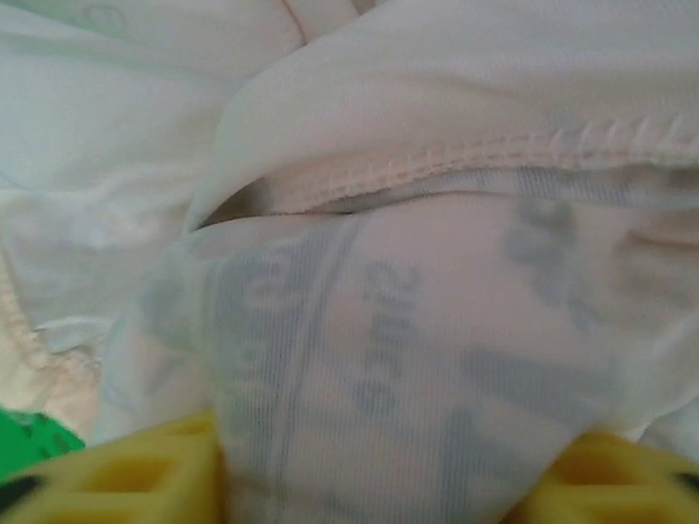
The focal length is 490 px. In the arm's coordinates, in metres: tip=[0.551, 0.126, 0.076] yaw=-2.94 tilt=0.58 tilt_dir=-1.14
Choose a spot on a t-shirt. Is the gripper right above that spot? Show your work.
T-shirt: pixel (389, 314)
Spot straight below the gripper: (359, 424)
Gap right in the picture ≈ 0.009 m
Gap up in the picture ≈ 0.022 m
Picture right, in the arm's axes = (cos(yaw), sin(yaw)) = (cos(-2.94), sin(-2.94)) = (-0.980, -0.200)
Picture up, in the arm's axes = (-sin(yaw), cos(yaw)) = (0.200, -0.980)
Move = gap right × picture right + gap up × picture up = 0.009 × (-0.980, -0.200) + 0.022 × (0.200, -0.980) = (-0.004, -0.023) m
Target = tip + move = (0.551, 0.126) + (-0.004, -0.023) = (0.547, 0.103) m
Distance to move = √((-0.004)² + (-0.023)²) = 0.023 m
Lined up (within 0.02 m)? 0.023 ≥ 0.02, so no
